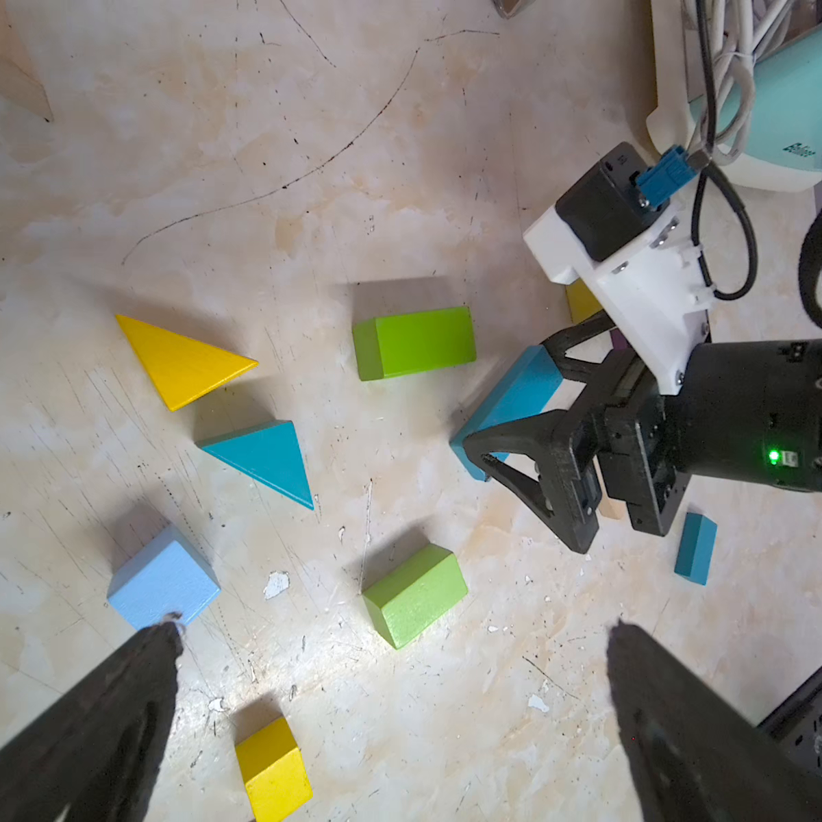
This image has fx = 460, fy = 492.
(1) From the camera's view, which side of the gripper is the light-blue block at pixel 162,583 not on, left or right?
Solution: Right
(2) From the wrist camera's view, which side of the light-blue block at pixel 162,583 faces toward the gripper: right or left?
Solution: Right
